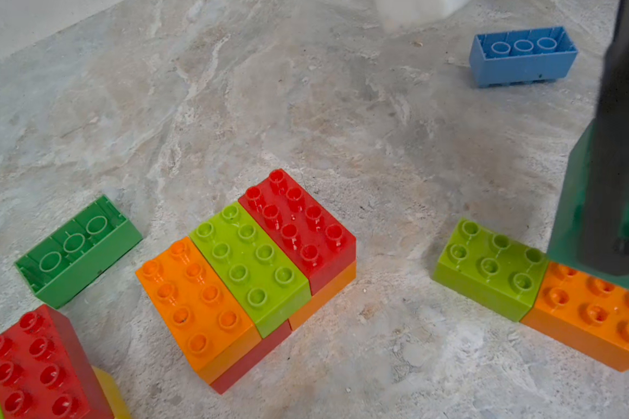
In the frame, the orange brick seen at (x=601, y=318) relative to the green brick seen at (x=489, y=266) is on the right.
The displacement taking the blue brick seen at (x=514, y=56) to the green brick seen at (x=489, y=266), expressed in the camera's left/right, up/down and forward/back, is 0.054 m left, 0.135 m down and 0.072 m back.
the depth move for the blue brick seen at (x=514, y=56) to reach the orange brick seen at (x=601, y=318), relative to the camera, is closer
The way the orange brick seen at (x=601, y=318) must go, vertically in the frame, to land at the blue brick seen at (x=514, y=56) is up.
